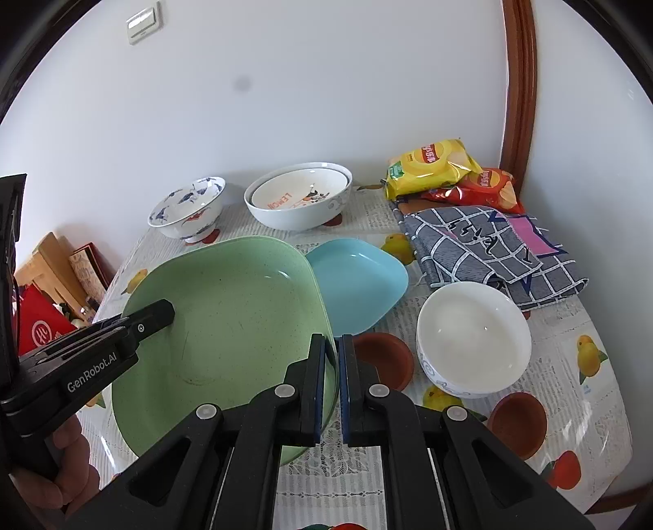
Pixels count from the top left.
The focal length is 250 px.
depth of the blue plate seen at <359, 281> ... 328 millimeters.
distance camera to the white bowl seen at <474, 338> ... 238 millimeters.
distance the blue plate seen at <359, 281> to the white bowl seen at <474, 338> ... 161 millimeters.
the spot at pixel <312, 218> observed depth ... 382 millimeters.
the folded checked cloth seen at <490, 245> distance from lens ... 315 millimeters.
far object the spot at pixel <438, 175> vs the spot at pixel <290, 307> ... The spot at pixel <438, 175>.
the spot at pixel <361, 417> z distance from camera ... 68 millimeters.
